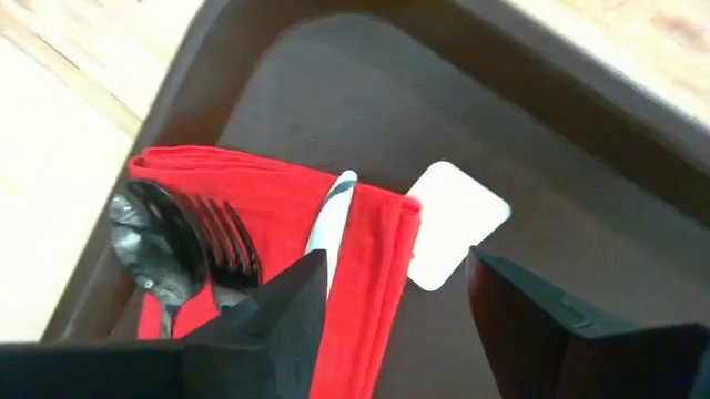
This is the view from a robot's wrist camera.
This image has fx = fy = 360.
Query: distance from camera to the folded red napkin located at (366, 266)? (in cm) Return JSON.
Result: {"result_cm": 14.9}
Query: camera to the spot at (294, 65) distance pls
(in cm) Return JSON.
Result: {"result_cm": 15.4}
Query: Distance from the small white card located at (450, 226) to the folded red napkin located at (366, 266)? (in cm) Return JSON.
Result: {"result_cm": 3.8}
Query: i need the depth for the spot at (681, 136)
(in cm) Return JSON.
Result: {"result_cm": 10.7}
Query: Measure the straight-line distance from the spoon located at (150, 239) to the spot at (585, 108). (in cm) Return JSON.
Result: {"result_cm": 18.0}
